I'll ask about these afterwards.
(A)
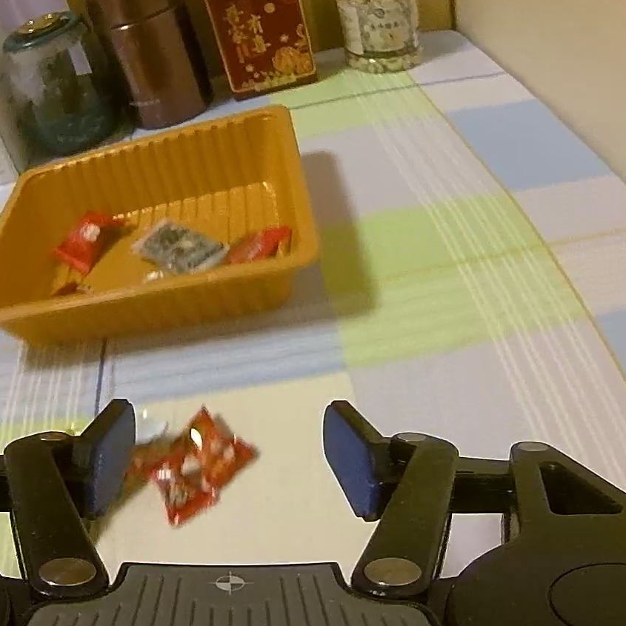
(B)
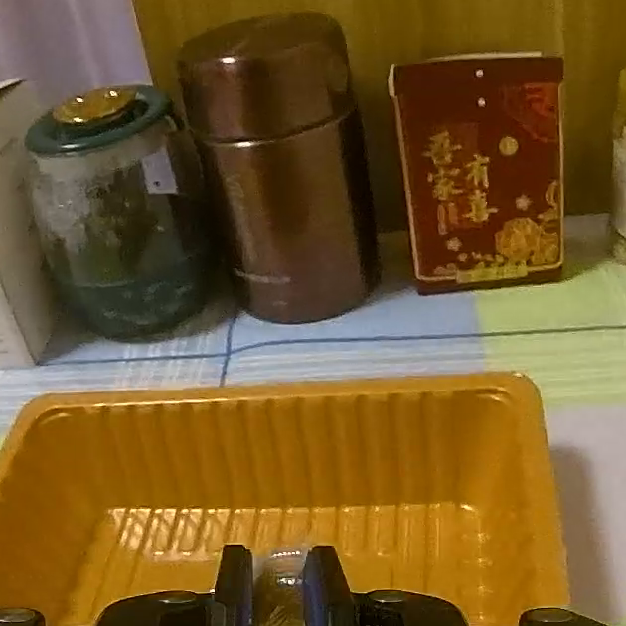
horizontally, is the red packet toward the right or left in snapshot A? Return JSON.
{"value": "left"}
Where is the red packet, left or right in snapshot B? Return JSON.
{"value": "right"}
